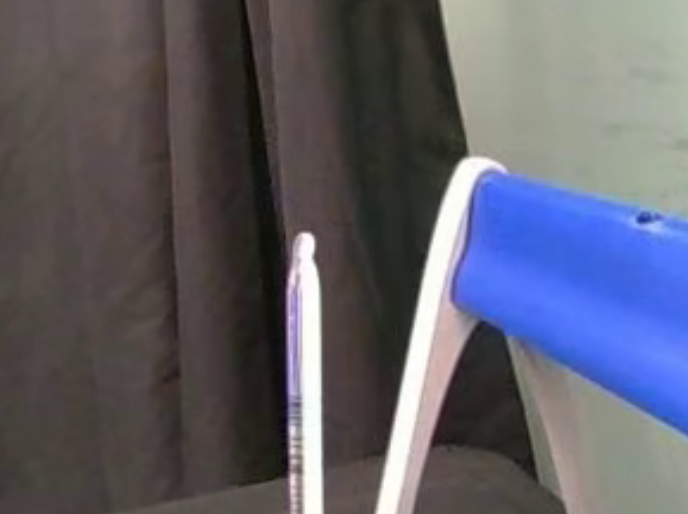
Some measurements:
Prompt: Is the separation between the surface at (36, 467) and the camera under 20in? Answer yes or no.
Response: no

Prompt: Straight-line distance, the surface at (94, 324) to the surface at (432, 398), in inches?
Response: 29.4

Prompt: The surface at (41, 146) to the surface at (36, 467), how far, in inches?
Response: 17.1

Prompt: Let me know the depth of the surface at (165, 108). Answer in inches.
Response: 42.4

